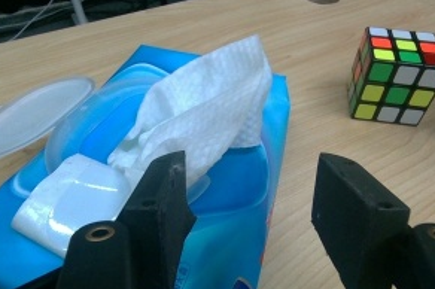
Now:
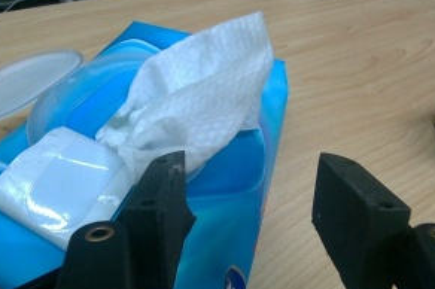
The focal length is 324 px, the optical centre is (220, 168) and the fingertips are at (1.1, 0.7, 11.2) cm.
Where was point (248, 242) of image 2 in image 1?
[254, 253]
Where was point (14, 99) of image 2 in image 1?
[33, 127]
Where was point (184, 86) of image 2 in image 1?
[188, 108]
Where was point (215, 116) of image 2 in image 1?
[212, 134]
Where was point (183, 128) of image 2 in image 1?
[183, 147]
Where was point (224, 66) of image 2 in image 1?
[224, 88]
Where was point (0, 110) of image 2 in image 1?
[21, 139]
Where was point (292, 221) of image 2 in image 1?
[299, 230]
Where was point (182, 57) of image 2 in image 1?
[185, 81]
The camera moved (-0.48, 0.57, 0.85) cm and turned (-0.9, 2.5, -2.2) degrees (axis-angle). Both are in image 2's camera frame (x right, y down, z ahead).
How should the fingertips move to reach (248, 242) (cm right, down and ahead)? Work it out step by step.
Match in image 1: (254, 253)
Lens distortion: small
Corrected for the turn = (254, 253) rotated by (0.9, -2.5, 2.2) degrees = (236, 248)
Shift in x = 236 − 248 = -12 px
Pixels from centre = 236 − 220 = 16 px
Depth = (focal length × move right − pixels from centre × move ahead) ÷ shift = (324 × (-0.48) − 16 × 0.85) ÷ (-12) = (-155.52 − 13.6) ÷ (-12) = -169.12 ÷ (-12) = 14.1 cm
Right of the camera = (x − centre x) × depth ÷ focal length = (248 − 220) × 14.1 ÷ 324 = 1.2 cm
Down from the camera = (y − centre y) × depth ÷ focal length = (242 − 168) × 14.1 ÷ 324 = 3.2 cm
From the fingertips = (right, down, depth) − fingertips = (1.2, 3.2, 14.1) − (1.1, 0.7, 11.2) = (0.1, 2.5, 2.9) cm
Is that point where the fingertips would close? no
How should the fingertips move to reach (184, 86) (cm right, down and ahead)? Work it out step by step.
Match in image 1: (188, 108)
Lens distortion: small
Corrected for the turn = (188, 108) rotated by (0.9, -2.5, 2.2) degrees = (176, 101)
Shift in y = 101 − 86 = 15 px
Pixels from centre = 101 − 168 = -67 px
Depth = (focal length × move down − pixels from centre × move ahead) ÷ shift = (324 × 0.57 − (-67) × 0.85) ÷ 15 = (184.68 − (-56.95)) ÷ 15 = 241.63 ÷ 15 = 16.1 cm
Right of the camera = (x − centre x) × depth ÷ focal length = (184 − 220) × 16.1 ÷ 324 = -1.8 cm
Down from the camera = (y − centre y) × depth ÷ focal length = (86 − 168) × 16.1 ÷ 324 = -4.1 cm
From the fingertips = (right, down, depth) − fingertips = (-1.8, -4.1, 16.1) − (1.1, 0.7, 11.2) = (-2.9, -4.8, 4.9) cm
Is that point where the fingertips would close? no
